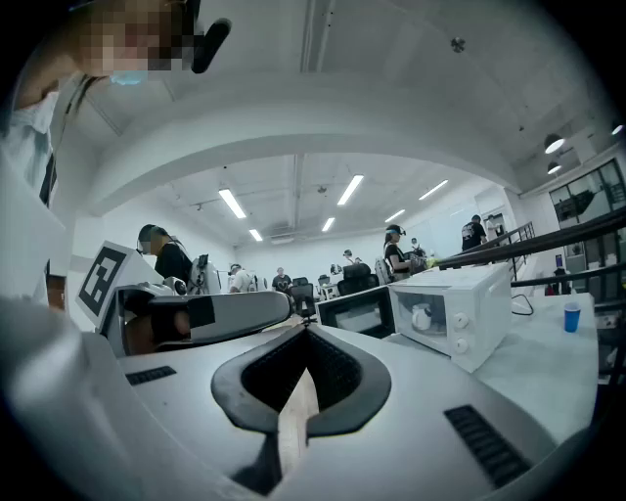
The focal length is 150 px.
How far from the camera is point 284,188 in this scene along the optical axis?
11.063 feet

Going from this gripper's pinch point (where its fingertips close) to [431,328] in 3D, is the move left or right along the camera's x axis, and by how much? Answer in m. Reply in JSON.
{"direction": "right", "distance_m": 0.476}

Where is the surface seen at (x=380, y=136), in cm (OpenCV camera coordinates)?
(61.1, -100.5, 104.6)

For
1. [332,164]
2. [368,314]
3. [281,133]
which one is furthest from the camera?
[332,164]

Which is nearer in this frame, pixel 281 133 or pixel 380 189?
pixel 281 133

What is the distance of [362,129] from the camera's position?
1.02 meters

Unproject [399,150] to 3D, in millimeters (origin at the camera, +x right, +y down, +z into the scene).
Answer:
(885, -1010, 1196)

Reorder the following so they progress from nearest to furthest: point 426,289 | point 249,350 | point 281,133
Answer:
point 249,350 → point 426,289 → point 281,133

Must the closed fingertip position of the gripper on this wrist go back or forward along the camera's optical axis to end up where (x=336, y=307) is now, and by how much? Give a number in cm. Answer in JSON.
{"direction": "forward", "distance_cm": 49.5}

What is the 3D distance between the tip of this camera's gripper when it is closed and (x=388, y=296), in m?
0.66

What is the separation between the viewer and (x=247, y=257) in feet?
17.21

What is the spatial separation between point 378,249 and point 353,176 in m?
3.55

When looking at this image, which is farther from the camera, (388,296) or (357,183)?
(357,183)

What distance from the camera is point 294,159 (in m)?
2.55

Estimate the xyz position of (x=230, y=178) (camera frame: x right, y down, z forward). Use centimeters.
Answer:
(-165.3, -146.2, 262.1)

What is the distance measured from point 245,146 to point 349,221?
4853 mm

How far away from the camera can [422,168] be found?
3154 millimetres

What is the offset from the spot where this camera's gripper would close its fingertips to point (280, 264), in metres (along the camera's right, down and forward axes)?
(-1.139, 0.469, 5.198)

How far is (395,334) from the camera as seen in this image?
0.60 meters

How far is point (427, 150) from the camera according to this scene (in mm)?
1176

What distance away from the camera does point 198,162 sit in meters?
0.92

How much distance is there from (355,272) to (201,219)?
4177mm

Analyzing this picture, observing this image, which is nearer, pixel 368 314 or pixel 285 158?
pixel 368 314

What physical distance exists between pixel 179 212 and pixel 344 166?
13.224ft

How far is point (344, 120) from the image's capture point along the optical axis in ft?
3.30

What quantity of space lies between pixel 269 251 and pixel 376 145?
15.831 feet

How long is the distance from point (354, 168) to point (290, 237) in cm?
318.4
